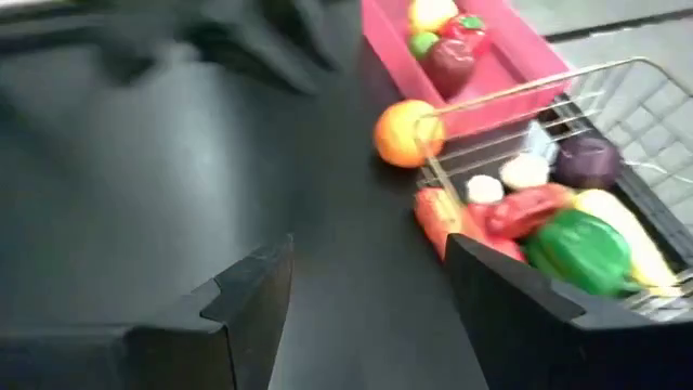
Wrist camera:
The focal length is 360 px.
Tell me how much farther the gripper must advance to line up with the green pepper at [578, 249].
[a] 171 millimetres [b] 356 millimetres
a
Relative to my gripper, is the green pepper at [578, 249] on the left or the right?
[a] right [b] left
a
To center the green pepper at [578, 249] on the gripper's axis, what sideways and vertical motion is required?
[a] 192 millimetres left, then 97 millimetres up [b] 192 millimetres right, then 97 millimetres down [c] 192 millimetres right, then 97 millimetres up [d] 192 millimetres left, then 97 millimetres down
b
